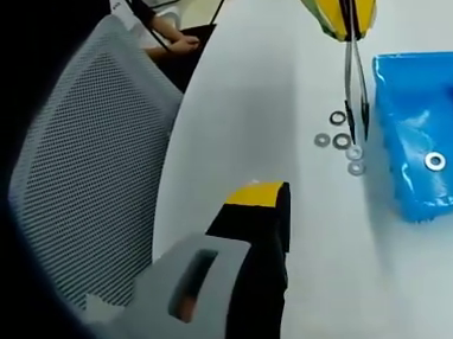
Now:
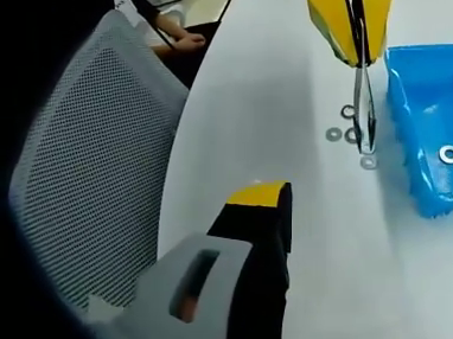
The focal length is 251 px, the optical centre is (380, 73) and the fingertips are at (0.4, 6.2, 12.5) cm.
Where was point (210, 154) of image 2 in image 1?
[203, 158]
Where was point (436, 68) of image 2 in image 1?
[425, 75]
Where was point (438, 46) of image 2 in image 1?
[427, 54]
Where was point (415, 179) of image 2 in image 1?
[400, 185]
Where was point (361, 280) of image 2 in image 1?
[348, 282]
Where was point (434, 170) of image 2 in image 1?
[419, 176]
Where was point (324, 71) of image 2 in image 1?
[312, 80]
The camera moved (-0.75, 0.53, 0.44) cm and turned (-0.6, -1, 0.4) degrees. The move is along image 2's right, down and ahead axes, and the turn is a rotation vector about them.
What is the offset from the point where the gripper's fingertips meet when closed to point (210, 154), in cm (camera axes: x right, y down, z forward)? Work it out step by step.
In image 1: (203, 158)
Lens distortion: too large to triangulate
Depth by eye ≈ 20.2 cm
Right of the camera ≈ -17.2 cm
Down from the camera ≈ 8.2 cm
Offset = (right, down, depth) - fingertips = (-17.2, 8.2, 20.2) - (0.4, 6.2, 12.5) = (-17.6, 2.0, 7.7) cm
Is that point where the fingertips would close? no
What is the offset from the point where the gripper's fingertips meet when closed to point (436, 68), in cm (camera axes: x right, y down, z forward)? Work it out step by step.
In image 1: (425, 75)
Lens distortion: small
Without the rotation = (425, 75) rotated by (0.6, 1, -0.4) degrees = (430, 72)
Disparity in x = 430 - 436 = -6 px, too small to triangulate
Depth by eye ≈ 28.5 cm
Right of the camera ≈ 6.5 cm
Down from the camera ≈ -0.7 cm
Offset = (right, down, depth) - fingertips = (6.5, -0.7, 28.5) - (0.4, 6.2, 12.5) = (6.1, -6.9, 16.0) cm
Is that point where the fingertips would close? no
